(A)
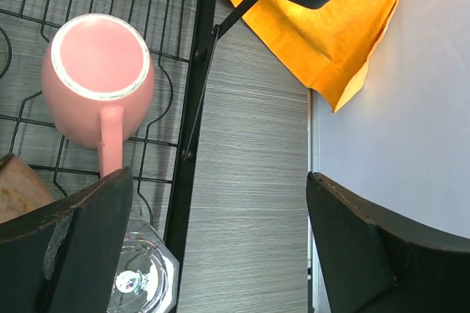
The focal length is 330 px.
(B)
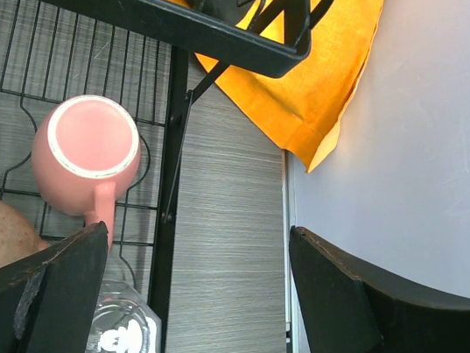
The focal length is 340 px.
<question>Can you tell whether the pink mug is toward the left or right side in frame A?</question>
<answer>Left.</answer>
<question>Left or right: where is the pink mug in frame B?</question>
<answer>Left.</answer>
